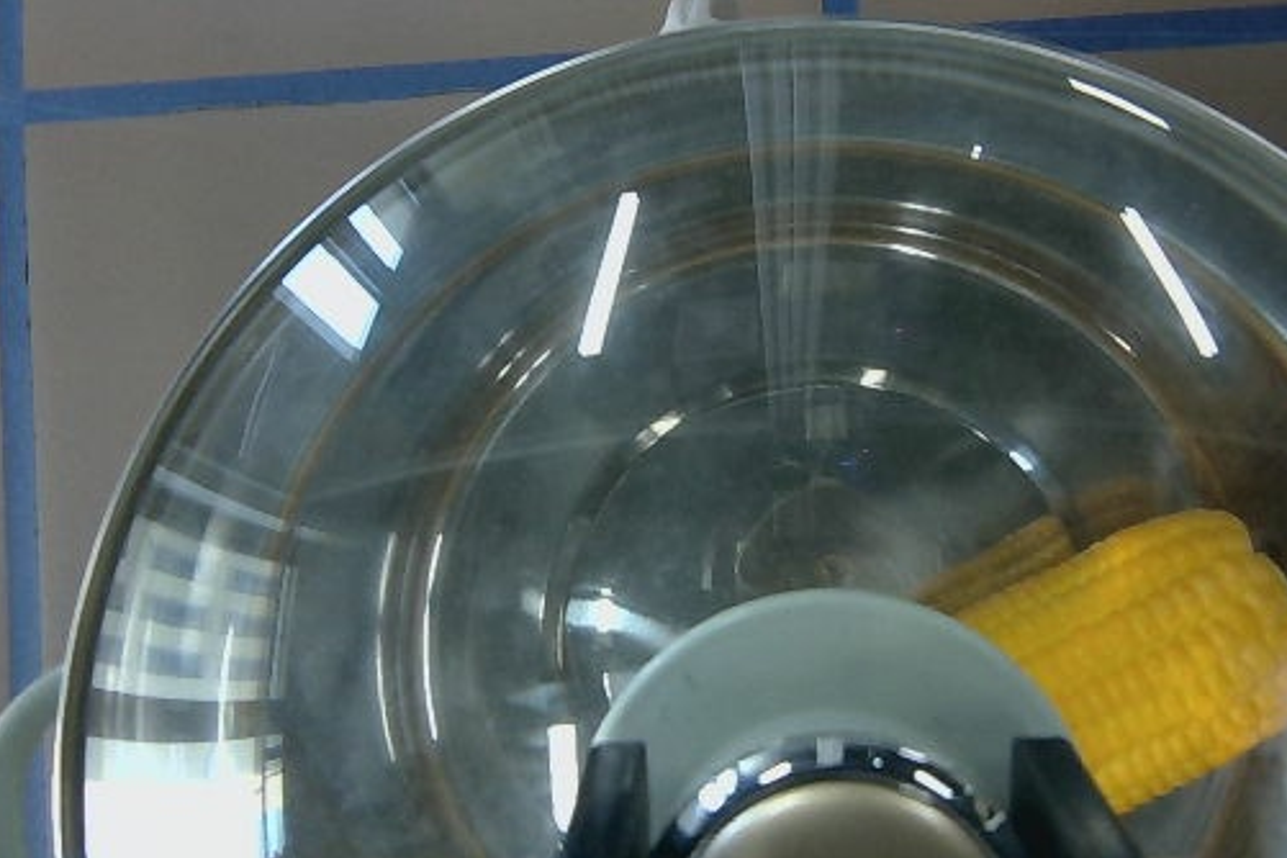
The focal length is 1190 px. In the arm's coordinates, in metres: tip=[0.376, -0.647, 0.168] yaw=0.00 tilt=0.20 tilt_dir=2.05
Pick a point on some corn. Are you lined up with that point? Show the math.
Corn: at (1162, 638)
Spot straight below the gripper: (828, 805)
Offset right in the picture ≈ 0.061 m
Offset up in the picture ≈ 0.012 m
Picture right, in the arm's axes = (cos(yaw), sin(yaw)) = (cos(0.00), sin(0.00)) = (1.000, 0.000)
Picture up, in the arm's axes = (-sin(yaw), cos(yaw)) = (0.000, 1.000)
Move = offset right · picture right + offset up · picture up = 0.061 · (1.000, 0.000) + 0.012 · (0.000, 1.000) = (0.061, 0.012) m
New position = tip + move = (0.376, -0.647) + (0.061, 0.012) = (0.437, -0.635) m
Length of the move = √(0.061² + 0.012²) = 0.062 m
Lined up (within 0.02 m)? 0.062 ≥ 0.02, so no
